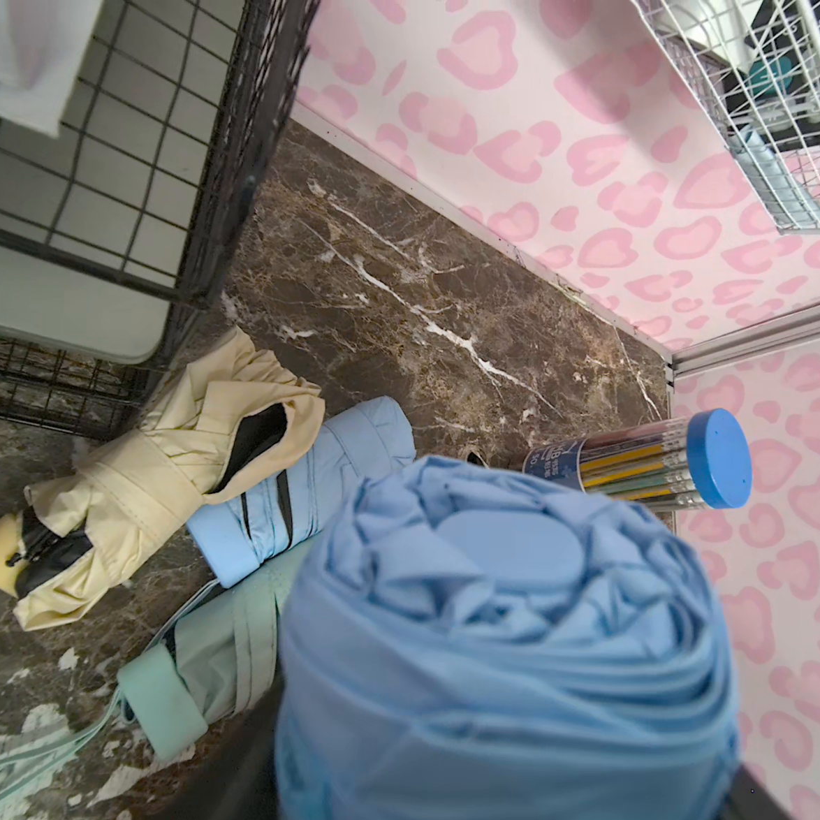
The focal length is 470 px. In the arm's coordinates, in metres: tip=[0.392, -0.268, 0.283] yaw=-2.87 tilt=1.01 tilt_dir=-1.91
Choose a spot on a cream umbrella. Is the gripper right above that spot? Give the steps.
Cream umbrella: at (167, 465)
Where the gripper would land: (178, 608)
Offset right in the image ~ -0.027 m
Offset up in the image ~ 0.070 m
Image right, in the arm's axes = (cos(yaw), sin(yaw)) = (cos(-2.87), sin(-2.87)) = (-0.963, -0.268)
Image up, in the arm's axes = (-sin(yaw), cos(yaw)) = (0.268, -0.963)
Move = offset right * image right + offset up * image up = -0.027 * (-0.963, -0.268) + 0.070 * (0.268, -0.963) = (0.045, -0.060) m
New position = tip + move = (0.392, -0.268) + (0.045, -0.060) = (0.437, -0.328) m
Length of the move = sqrt(0.045**2 + (-0.060)**2) = 0.075 m
Lined up (within 0.02 m)? 0.075 >= 0.02, so no
